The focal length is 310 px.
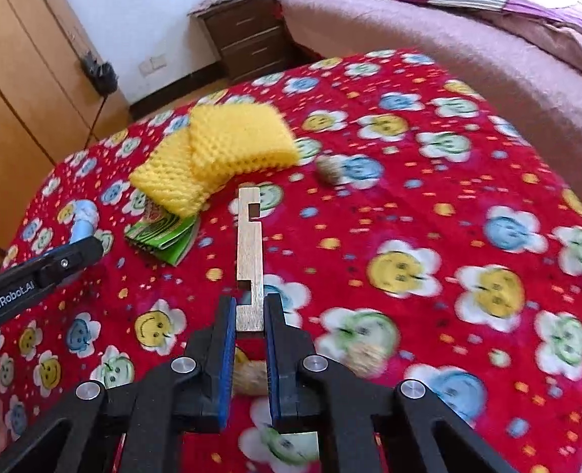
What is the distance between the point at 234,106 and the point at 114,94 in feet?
5.60

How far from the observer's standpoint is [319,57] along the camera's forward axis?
132.7 cm

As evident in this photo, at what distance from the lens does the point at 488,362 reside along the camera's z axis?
0.12 meters

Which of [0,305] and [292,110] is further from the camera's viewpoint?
[292,110]

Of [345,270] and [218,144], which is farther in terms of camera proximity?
[218,144]

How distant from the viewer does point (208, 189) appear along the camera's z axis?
216 mm

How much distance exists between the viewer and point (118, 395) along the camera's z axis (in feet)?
0.20

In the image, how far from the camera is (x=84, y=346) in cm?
17.6

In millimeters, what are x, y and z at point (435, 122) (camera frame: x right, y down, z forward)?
(120, -90, 223)

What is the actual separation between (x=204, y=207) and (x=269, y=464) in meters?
0.18

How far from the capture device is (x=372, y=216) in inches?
7.32

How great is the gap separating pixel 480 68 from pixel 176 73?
5.767 feet

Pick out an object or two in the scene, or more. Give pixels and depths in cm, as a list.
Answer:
- green wrapper (163, 231): 21.1 cm
- flat notched wooden strip (249, 252): 14.0 cm

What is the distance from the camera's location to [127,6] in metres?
1.26

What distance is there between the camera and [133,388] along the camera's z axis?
65 millimetres

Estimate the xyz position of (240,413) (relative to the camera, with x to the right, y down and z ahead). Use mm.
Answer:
(-22, 86, 133)

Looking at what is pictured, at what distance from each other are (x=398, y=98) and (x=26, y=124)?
3.021ft

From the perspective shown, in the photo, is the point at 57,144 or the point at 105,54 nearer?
the point at 57,144
